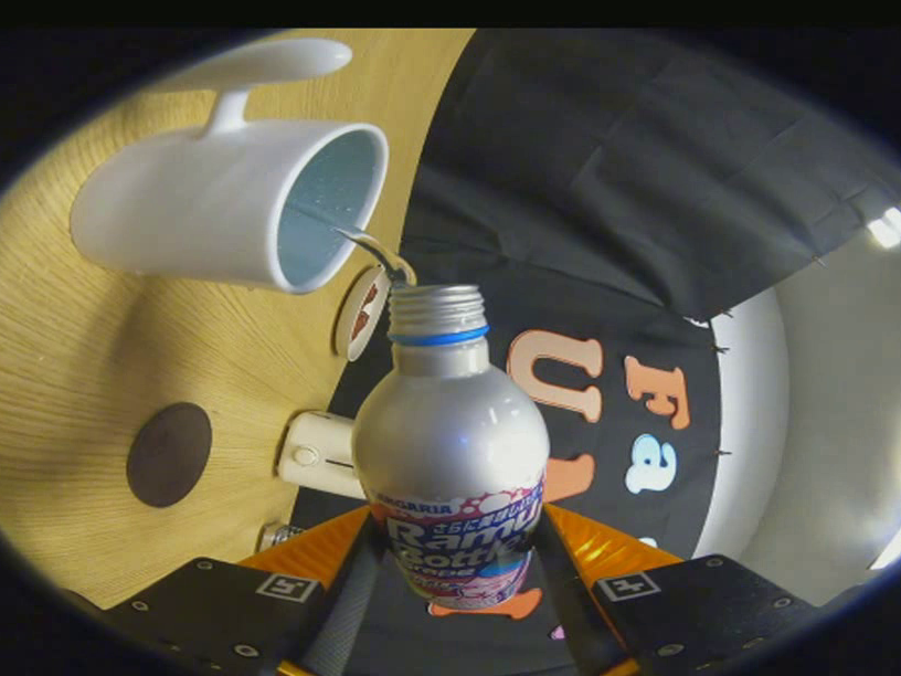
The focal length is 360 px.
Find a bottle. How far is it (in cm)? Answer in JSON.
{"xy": [447, 429], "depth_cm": 9.5}
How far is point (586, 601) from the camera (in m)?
0.07
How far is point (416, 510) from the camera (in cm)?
10.0
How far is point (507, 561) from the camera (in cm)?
11.7
